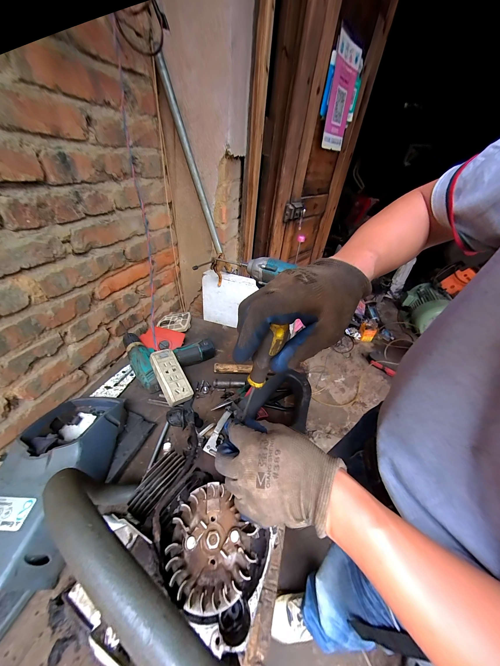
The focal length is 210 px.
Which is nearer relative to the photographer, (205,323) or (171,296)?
(205,323)

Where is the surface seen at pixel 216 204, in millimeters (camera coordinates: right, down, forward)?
(-102, -392, 649)

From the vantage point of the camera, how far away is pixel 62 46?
0.845ft

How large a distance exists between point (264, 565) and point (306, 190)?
983 mm

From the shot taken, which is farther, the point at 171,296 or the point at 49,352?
the point at 171,296

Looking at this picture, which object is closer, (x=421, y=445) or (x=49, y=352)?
(x=421, y=445)

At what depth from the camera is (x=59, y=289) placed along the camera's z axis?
0.439 metres

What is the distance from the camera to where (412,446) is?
25.6 centimetres

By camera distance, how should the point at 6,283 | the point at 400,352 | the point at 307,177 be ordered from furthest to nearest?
the point at 400,352
the point at 307,177
the point at 6,283

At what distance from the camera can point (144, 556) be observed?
0.199 meters

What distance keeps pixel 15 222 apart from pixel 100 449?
0.393 meters

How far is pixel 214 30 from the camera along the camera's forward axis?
13.92 inches

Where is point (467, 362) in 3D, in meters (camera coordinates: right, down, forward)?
(0.220, 0.030, 0.215)

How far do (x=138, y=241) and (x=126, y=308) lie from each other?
19.6 centimetres

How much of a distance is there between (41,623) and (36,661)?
0.027m

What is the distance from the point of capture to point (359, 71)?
2.069 ft

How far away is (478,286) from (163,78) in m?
0.557

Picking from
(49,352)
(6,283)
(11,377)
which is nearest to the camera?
(6,283)

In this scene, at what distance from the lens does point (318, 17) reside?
17.88 inches

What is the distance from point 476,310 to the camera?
0.202 metres

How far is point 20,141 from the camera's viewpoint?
0.306 metres

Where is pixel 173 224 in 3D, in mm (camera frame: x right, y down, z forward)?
(-250, -354, 695)

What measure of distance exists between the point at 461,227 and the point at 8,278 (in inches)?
26.14
